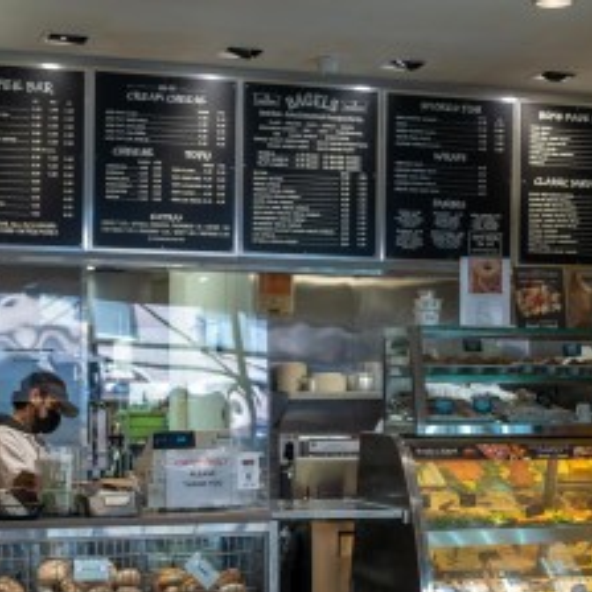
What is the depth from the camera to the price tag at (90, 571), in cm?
518.4
